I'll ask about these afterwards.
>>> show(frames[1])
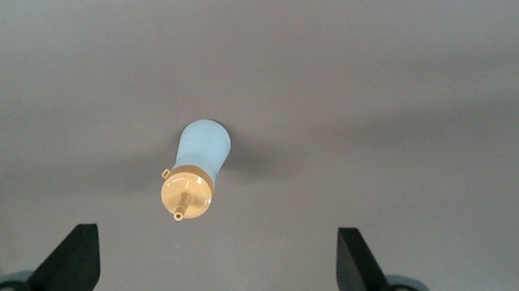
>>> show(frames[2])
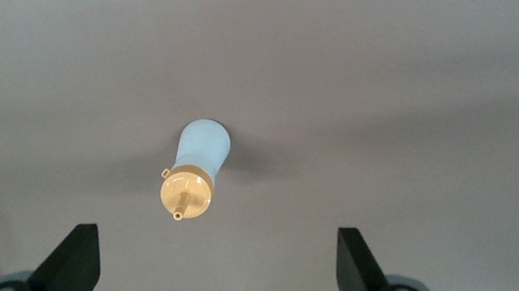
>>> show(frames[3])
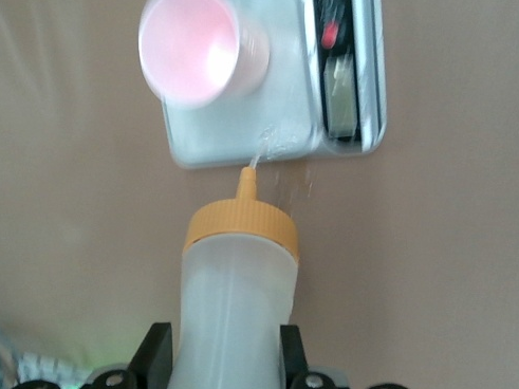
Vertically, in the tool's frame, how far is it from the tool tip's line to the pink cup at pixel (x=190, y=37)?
up: 6.2 inches

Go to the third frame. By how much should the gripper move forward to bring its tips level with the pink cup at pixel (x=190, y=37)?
about 5.7 inches

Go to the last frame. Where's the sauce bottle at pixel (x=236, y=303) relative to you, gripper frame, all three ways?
right: 0.1 inches; up: 0.7 inches; back: 0.0 inches

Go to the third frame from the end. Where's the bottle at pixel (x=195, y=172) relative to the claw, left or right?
left

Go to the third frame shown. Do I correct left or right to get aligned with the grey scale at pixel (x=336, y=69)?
right

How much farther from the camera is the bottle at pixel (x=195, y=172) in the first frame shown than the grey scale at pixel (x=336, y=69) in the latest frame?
3.4 inches

